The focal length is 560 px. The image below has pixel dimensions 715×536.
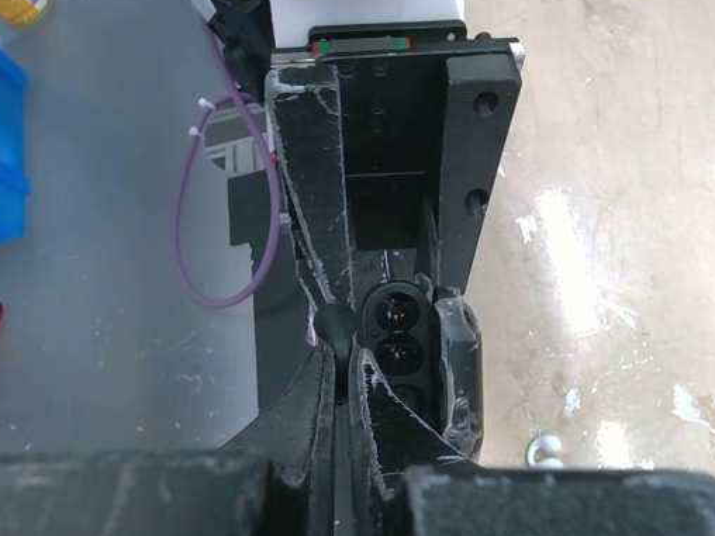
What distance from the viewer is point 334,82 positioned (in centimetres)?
16.1

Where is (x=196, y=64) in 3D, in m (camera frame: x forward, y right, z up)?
(0.551, -0.160, 0.201)

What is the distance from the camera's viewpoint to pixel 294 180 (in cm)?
17.6

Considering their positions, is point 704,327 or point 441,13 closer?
point 441,13

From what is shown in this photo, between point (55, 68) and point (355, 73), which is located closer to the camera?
point (355, 73)

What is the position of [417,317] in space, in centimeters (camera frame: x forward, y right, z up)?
(18.5, 2.0, -1.7)

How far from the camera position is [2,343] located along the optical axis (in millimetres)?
491

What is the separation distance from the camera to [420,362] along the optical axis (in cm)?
18.7

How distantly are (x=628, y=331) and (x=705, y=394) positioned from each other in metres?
0.060

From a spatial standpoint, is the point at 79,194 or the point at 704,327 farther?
the point at 79,194

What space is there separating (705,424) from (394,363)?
269 mm

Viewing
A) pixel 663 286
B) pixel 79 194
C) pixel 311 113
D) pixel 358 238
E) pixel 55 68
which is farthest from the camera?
pixel 55 68

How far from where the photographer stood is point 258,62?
35.9 cm

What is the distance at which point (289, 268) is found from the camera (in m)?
0.446

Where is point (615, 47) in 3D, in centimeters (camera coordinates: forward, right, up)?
(45.6, 20.9, 17.9)

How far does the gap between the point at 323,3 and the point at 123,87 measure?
0.466 meters

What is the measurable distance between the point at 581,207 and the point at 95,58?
0.511 m

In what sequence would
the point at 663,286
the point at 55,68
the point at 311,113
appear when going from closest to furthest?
1. the point at 311,113
2. the point at 663,286
3. the point at 55,68

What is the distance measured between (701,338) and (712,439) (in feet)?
0.214

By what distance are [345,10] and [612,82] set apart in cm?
34.9

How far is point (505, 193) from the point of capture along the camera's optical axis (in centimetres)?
43.3

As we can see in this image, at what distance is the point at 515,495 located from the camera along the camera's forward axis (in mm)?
32

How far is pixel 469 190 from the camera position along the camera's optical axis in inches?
7.14
